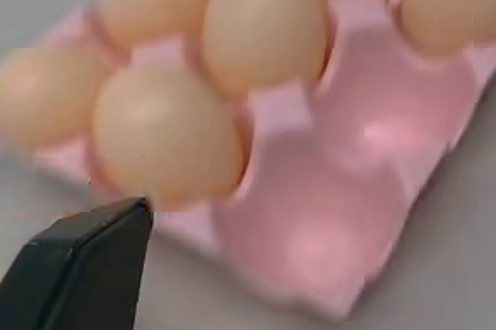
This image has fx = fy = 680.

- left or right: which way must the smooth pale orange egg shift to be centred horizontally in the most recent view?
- Right.
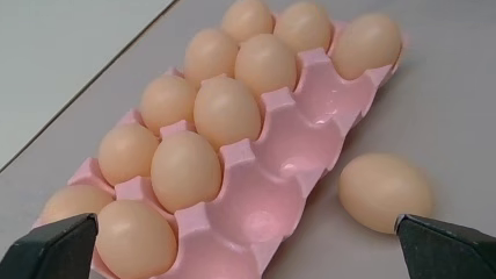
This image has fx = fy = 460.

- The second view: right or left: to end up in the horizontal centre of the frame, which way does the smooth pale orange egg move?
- Right.
